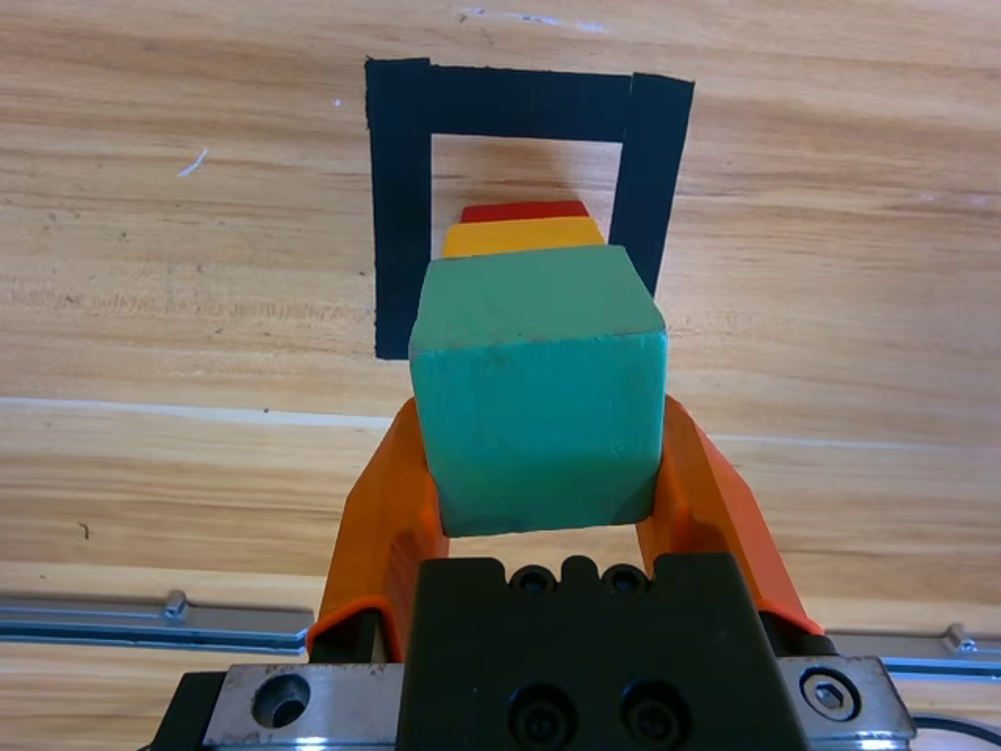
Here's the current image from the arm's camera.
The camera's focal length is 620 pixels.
**So how far away from us is the green cube in this picture? [meters]**
0.100

**Before I do anything, I need to know how wide the green cube is. [meters]**
0.041

